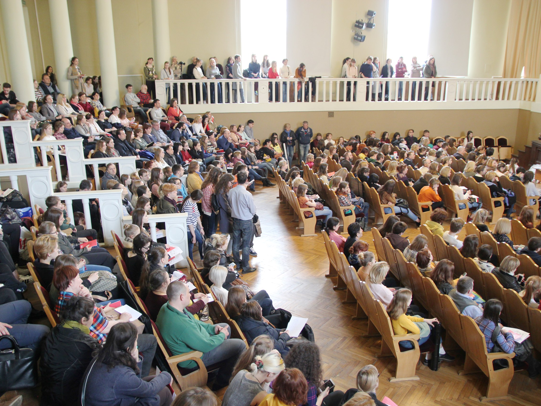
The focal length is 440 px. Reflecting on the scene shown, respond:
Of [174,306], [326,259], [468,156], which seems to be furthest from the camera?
[468,156]

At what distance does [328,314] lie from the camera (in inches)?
186

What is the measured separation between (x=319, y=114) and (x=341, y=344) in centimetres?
992

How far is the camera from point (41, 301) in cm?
312

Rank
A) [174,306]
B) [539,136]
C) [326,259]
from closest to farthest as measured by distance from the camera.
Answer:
[174,306] → [326,259] → [539,136]

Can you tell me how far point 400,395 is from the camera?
353 centimetres

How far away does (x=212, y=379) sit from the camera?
3467 mm

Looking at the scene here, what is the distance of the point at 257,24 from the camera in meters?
14.2

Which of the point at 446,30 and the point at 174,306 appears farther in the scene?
the point at 446,30

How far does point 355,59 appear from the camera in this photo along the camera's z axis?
14.8 meters

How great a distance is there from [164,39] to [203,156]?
464 centimetres

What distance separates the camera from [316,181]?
27.7ft

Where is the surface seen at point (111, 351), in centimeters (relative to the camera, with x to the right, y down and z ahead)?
(-87, 81, 241)

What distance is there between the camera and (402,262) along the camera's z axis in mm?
4809

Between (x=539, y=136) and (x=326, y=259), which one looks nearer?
(x=326, y=259)

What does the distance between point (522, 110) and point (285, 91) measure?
7415 mm

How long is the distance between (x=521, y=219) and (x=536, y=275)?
1.91m

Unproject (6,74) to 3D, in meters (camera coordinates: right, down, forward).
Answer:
(-6.13, -2.98, 10.13)

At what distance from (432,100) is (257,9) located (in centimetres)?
619

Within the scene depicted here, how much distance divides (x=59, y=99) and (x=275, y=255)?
17.3 ft

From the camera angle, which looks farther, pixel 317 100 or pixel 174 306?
pixel 317 100

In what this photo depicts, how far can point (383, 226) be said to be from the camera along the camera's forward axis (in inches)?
230

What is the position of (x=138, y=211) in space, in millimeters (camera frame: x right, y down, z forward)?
(-1458, 92, 4868)
